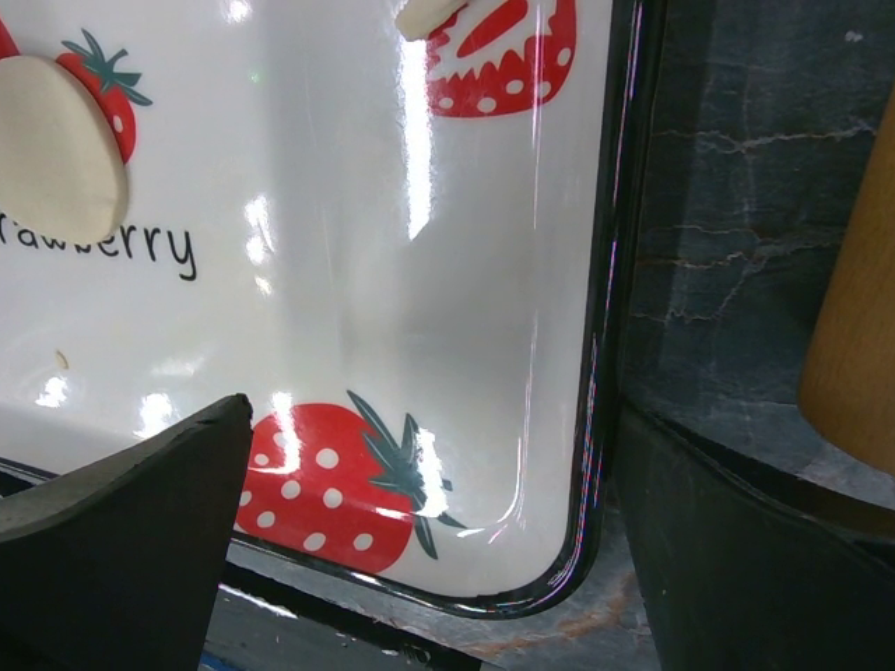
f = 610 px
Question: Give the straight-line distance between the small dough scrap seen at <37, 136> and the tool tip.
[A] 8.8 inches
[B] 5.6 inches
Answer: B

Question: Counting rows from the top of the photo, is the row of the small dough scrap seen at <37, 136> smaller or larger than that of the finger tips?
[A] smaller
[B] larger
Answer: A

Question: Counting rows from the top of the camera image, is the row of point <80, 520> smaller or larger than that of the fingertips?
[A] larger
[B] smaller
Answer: A

